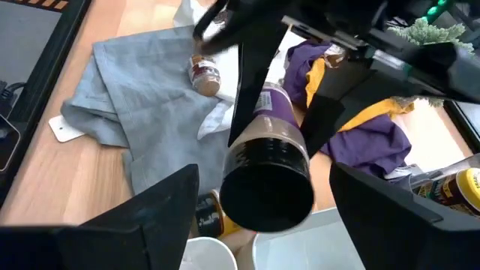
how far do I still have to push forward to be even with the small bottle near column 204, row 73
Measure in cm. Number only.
23.7
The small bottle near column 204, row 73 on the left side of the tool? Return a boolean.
true
